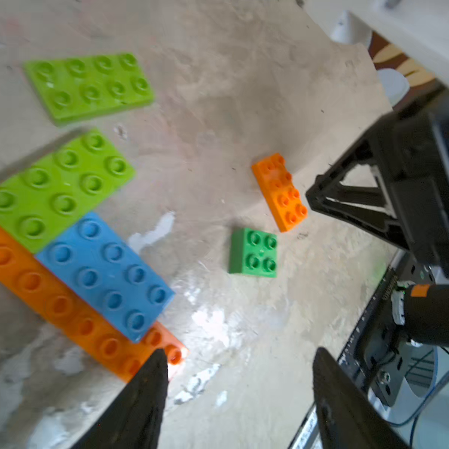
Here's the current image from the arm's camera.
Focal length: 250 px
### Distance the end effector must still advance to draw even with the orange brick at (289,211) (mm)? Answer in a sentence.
The forward offset of the orange brick at (289,211) from the gripper's fingertips along the tool axis is 146 millimeters.

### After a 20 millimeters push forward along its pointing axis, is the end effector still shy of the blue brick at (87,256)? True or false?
True

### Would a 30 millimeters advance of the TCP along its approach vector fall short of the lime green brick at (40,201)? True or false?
True

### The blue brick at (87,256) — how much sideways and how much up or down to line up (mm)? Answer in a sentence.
The lateral and vertical move bringing the gripper in line with the blue brick at (87,256) is 80 millimeters to the left and 14 millimeters up.

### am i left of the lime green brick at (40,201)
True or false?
False

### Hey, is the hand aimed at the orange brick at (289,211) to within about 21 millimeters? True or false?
False

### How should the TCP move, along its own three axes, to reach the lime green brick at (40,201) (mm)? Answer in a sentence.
The TCP reaches the lime green brick at (40,201) after a tool-frame translation of 99 millimeters to the left, 40 millimeters up and 52 millimeters forward.

